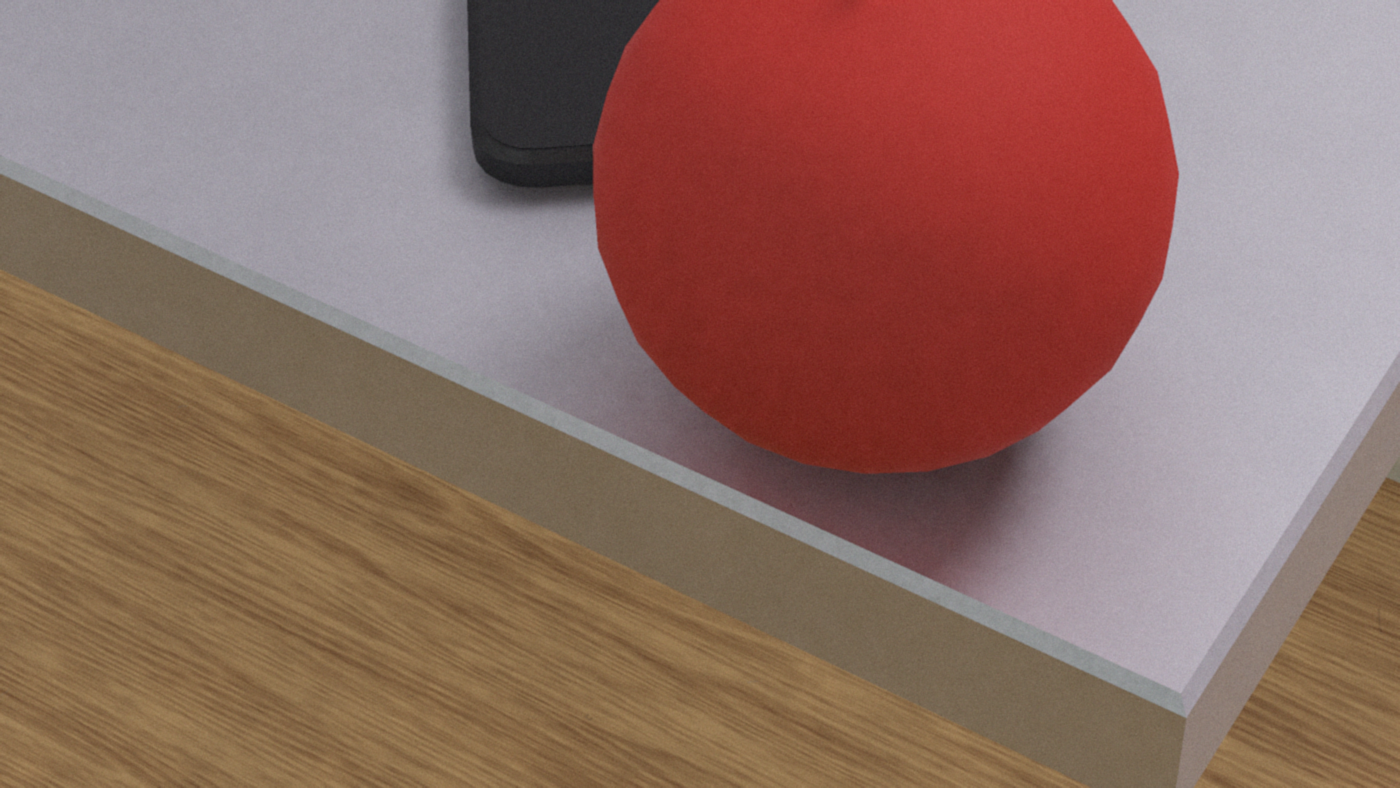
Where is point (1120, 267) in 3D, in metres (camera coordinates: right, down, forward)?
(0.057, -0.017, 0.401)

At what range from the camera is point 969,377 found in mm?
397

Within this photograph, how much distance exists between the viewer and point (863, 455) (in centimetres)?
41.0

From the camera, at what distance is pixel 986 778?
152.4 centimetres

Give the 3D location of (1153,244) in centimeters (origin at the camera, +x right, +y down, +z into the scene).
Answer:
(6.2, -2.0, 40.8)

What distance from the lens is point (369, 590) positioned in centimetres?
162.0

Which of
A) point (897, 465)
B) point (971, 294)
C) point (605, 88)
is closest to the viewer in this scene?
point (971, 294)

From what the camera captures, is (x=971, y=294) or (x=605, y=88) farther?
(x=605, y=88)

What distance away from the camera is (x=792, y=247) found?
0.389 metres

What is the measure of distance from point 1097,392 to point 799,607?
0.182 ft

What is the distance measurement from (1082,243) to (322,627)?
1.244 metres

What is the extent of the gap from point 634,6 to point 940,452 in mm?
124

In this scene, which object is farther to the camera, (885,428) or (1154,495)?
(1154,495)

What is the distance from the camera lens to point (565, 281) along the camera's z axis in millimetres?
469

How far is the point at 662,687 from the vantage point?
1570 millimetres

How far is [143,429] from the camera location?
1705mm

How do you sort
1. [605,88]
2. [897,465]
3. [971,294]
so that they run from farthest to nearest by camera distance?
[605,88] → [897,465] → [971,294]

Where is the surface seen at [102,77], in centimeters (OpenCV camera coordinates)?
(-10.1, -5.4, 50.5)

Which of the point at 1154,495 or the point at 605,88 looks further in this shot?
the point at 605,88

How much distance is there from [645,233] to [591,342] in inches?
2.30

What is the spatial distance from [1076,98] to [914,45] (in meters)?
0.023

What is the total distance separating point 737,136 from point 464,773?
1.174m

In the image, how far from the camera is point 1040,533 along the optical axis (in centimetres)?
43.1
